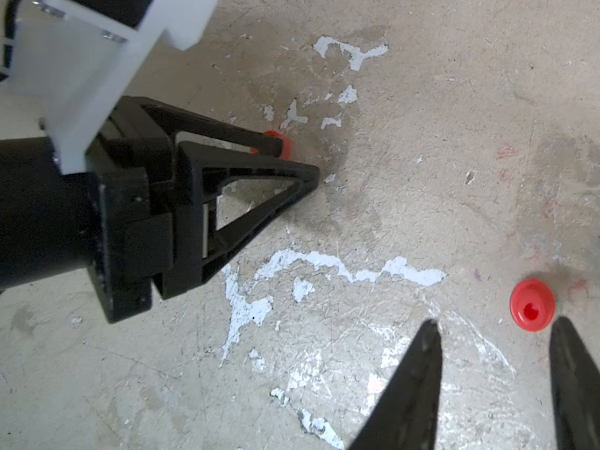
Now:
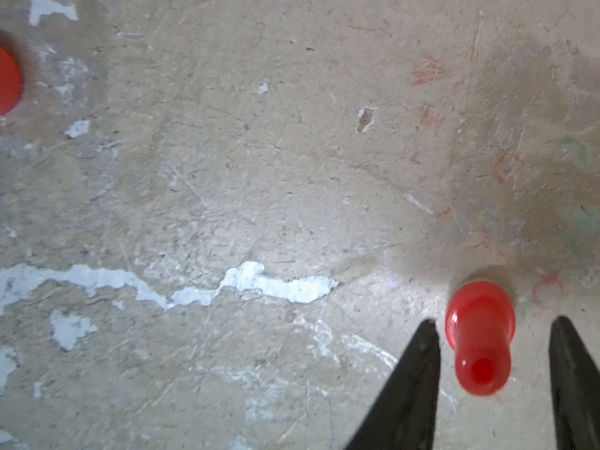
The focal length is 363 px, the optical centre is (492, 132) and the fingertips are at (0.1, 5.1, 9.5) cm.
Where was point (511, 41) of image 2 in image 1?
[552, 136]
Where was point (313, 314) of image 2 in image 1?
[430, 294]
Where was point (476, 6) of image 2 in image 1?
[532, 117]
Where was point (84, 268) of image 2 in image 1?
[316, 253]
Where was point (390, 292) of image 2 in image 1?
[476, 284]
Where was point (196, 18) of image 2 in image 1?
[392, 125]
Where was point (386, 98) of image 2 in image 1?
[482, 166]
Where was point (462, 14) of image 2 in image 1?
[525, 122]
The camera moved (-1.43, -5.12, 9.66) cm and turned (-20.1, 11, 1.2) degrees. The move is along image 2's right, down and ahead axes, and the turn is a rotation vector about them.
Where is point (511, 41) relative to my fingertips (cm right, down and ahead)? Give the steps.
Match in image 1: (552, 136)
Lens distortion: small, but non-square pixels can throw off triangulation
Depth: about 14.0 cm
Right of the camera: about 0.7 cm
Down from the camera: about -3.3 cm
From the fingertips = (right, down, depth) - fingertips = (0.7, -3.3, 14.0) - (0.1, 5.1, 9.5) = (0.6, -8.4, 4.5) cm
Between the fingers? no
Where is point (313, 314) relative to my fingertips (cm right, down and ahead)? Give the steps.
Match in image 1: (430, 294)
Lens distortion: small
With the camera's turn undone = (430, 294) rotated by (20.1, -11, -1.2) degrees = (365, 163)
Shift in y = 163 - 314 = -151 px
Pixels from centre = 163 - 132 = 31 px
Depth = (focal length * move down - pixels from centre * move ahead) / shift = (363 * (-5.12) - 31 * 9.66) / (-151) = (-1858.56 - 299.46) / (-151) = -2158.02 / (-151) = 14.3 cm
Right of the camera: about -7.1 cm
Down from the camera: about 6.7 cm
From the fingertips = (right, down, depth) - fingertips = (-7.1, 6.7, 14.3) - (0.1, 5.1, 9.5) = (-7.2, 1.6, 4.8) cm
Between the fingers? no
